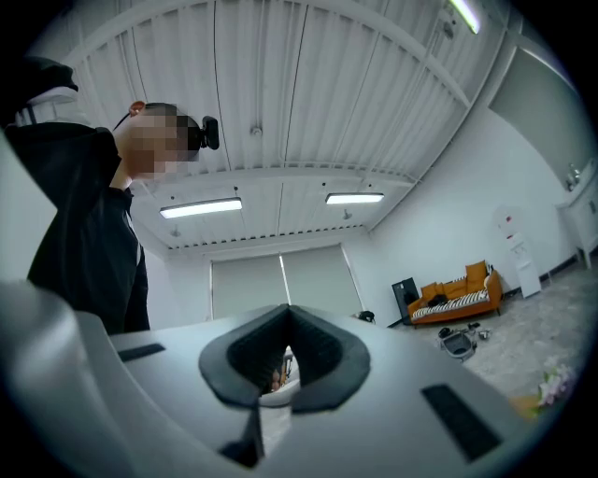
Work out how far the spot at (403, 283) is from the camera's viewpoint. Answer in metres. 2.68
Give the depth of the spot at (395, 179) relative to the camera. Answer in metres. 2.22
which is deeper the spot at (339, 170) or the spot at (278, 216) spot at (278, 216)
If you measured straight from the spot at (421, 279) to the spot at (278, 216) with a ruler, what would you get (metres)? 3.50
